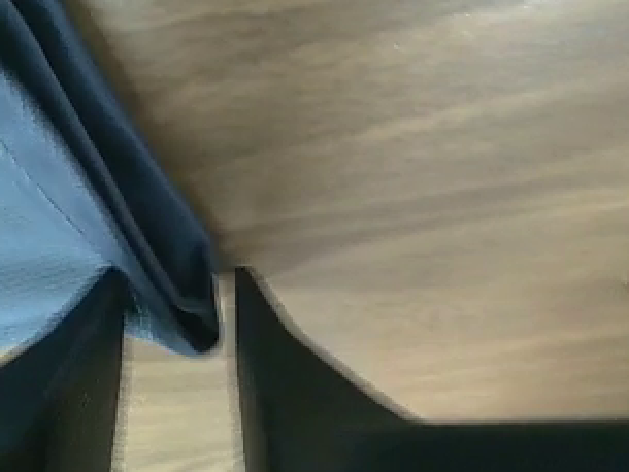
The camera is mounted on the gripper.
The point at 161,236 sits 0.137 m from the camera.
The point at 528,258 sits 0.149 m from the camera.
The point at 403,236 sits 0.145 m from the camera.
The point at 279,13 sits 0.109 m from the camera.
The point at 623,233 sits 0.144 m from the camera.
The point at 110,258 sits 0.138 m from the camera.
